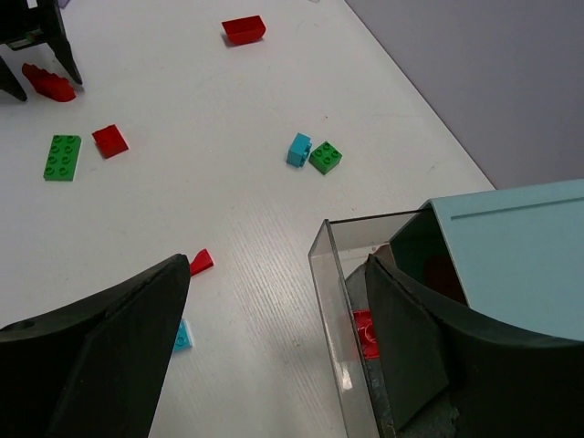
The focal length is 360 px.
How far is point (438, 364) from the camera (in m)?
0.078
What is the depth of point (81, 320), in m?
0.079
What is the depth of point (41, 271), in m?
0.404
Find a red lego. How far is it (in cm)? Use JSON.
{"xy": [110, 143], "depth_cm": 45.8}
